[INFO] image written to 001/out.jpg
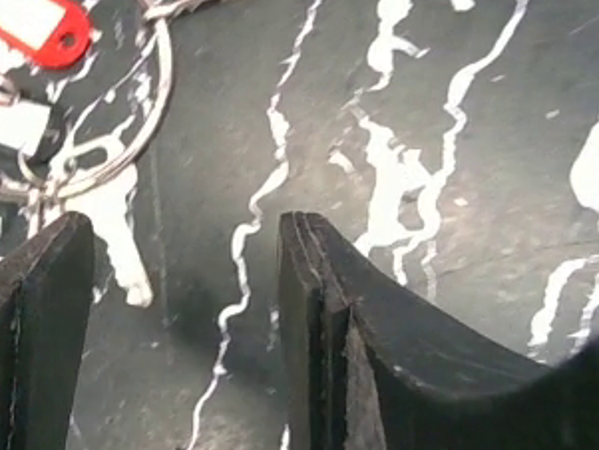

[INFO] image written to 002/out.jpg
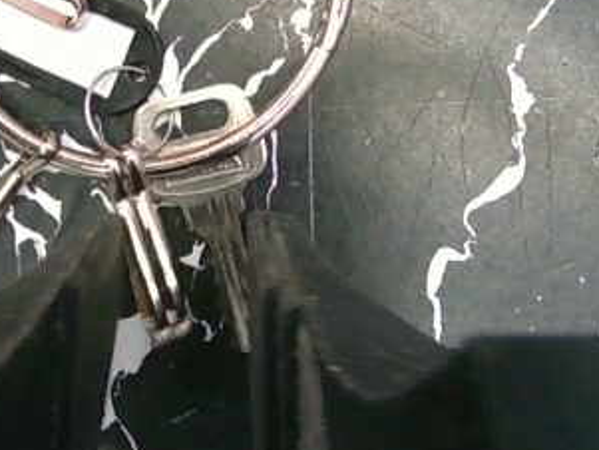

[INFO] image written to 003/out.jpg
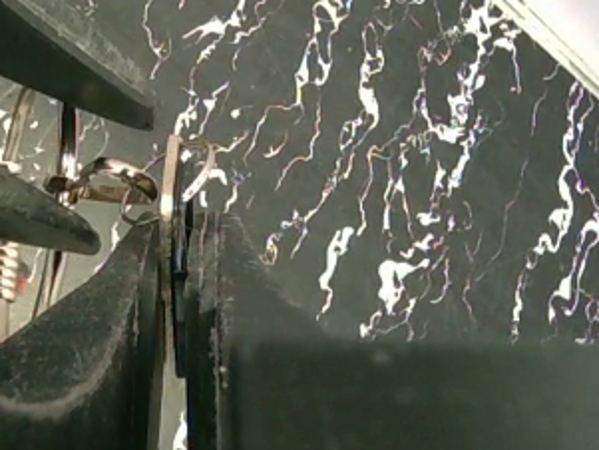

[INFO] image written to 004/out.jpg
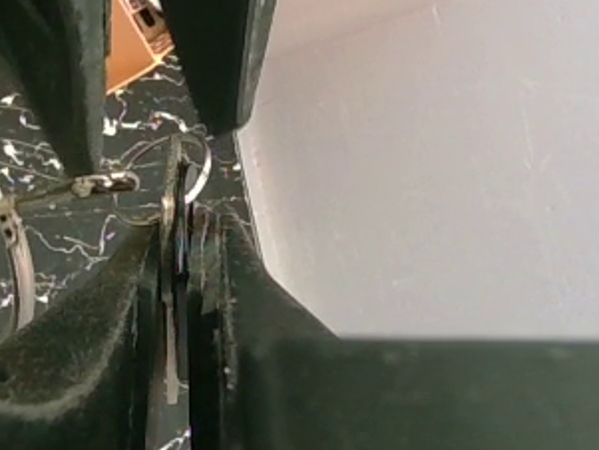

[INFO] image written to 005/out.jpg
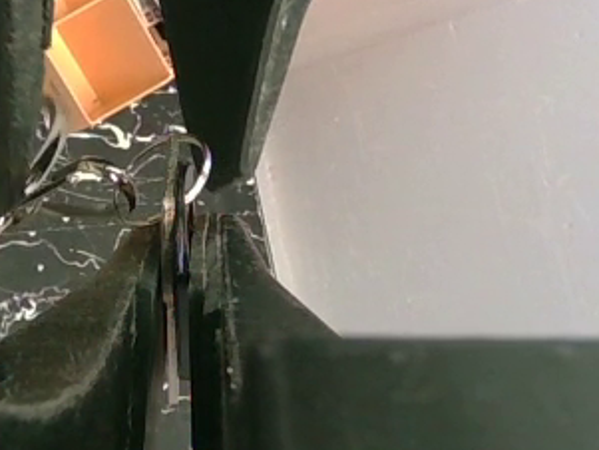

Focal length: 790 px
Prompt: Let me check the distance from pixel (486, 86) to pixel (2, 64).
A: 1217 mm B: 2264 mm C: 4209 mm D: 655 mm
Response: D: 655 mm

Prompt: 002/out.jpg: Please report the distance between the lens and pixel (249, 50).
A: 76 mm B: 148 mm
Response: B: 148 mm

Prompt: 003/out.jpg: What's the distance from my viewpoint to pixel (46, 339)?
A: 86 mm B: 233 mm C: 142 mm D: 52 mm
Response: A: 86 mm

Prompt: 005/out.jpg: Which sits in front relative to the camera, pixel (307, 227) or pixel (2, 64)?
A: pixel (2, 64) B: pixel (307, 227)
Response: A: pixel (2, 64)

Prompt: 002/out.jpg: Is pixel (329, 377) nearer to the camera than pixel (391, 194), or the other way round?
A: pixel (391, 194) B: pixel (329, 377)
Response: B: pixel (329, 377)

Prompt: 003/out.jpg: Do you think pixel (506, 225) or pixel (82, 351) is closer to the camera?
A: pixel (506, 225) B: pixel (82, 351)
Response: B: pixel (82, 351)

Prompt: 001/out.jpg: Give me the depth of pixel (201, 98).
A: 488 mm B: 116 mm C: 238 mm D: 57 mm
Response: C: 238 mm

